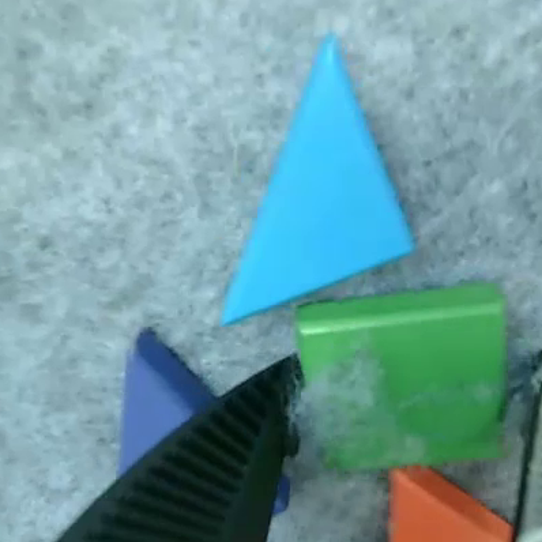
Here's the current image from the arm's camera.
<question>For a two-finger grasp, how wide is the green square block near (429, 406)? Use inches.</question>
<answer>around 1.3 inches</answer>
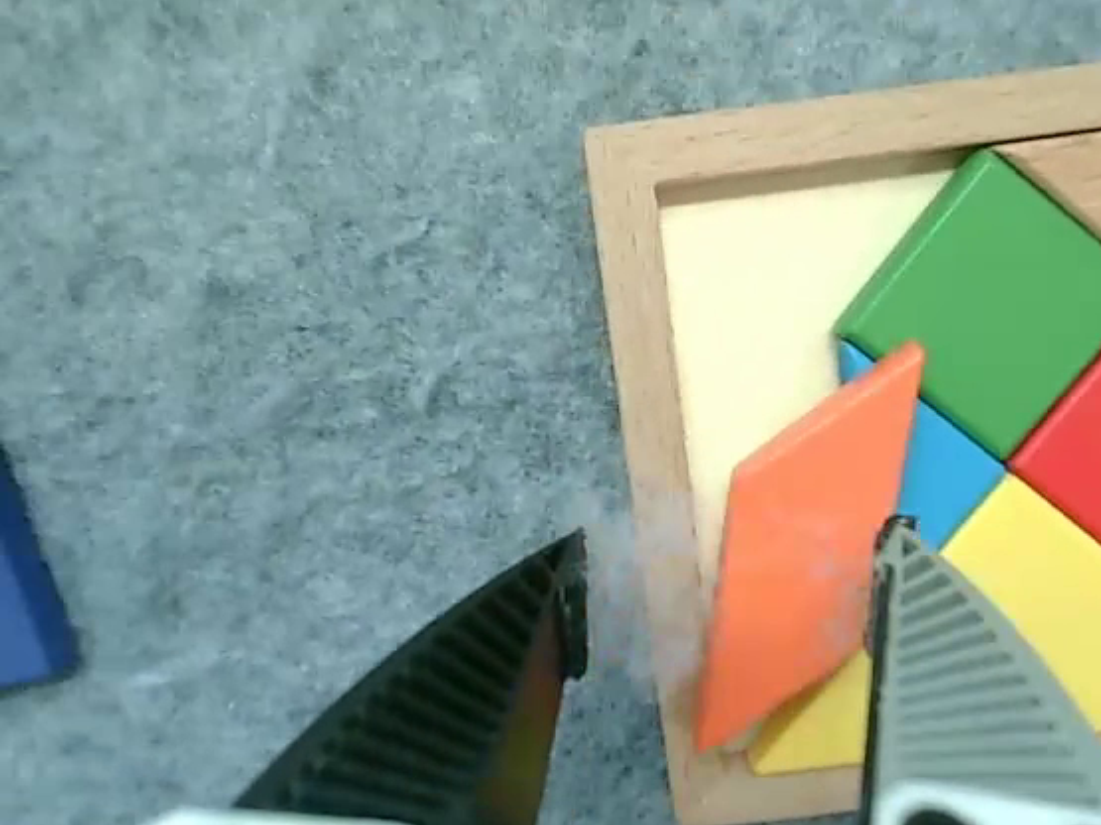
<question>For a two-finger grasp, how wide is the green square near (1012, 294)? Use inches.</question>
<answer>around 1.4 inches</answer>
